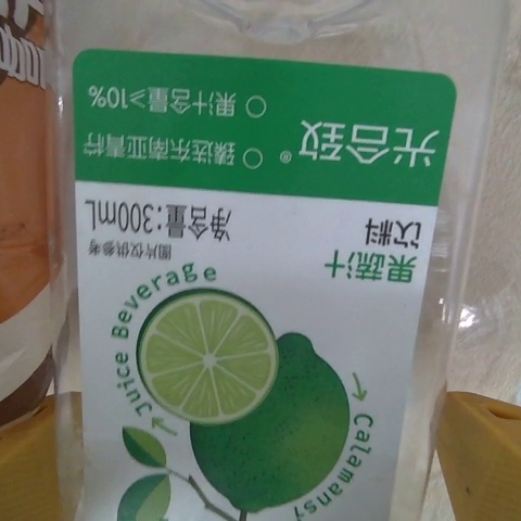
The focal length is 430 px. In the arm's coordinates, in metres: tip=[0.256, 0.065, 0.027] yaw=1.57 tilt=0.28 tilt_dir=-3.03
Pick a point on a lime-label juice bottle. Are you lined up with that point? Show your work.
Lime-label juice bottle: at (265, 271)
Where the gripper would land: (265, 412)
Error right in the picture ≈ 0.001 m
Error up in the picture ≈ 0.037 m
Picture right, in the arm's axes = (cos(yaw), sin(yaw)) = (cos(1.57), sin(1.57)) = (0.001, 1.000)
Picture up, in the arm's axes = (-sin(yaw), cos(yaw)) = (-1.000, 0.001)
Move = error right × picture right + error up × picture up = 0.001 × (0.001, 1.000) + 0.037 × (-1.000, 0.001) = (-0.037, 0.001) m
Target = tip + move = (0.256, 0.065) + (-0.037, 0.001) = (0.219, 0.066) m
Distance to move = √((-0.037)² + 0.001²) = 0.037 m
Lined up (within 0.02 m)? 0.037 ≥ 0.02, so no
